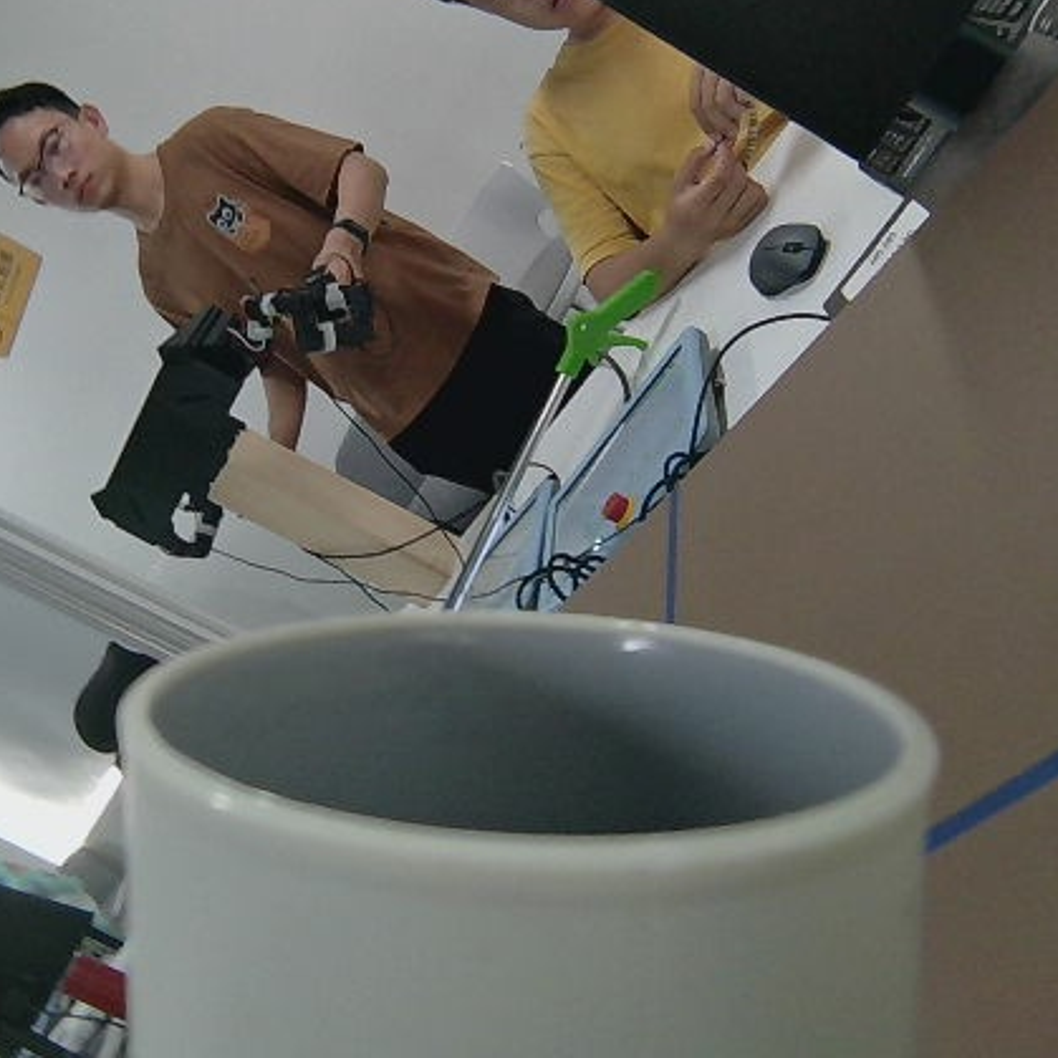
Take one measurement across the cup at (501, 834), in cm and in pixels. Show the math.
True span ≈ 7.2 cm
Edge pixels: (127, 834), (922, 834)
Span in pixels = 922 − 127 = 795 px
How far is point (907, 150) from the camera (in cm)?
100.5
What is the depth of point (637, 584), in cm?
86.6
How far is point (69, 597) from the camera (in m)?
1.06
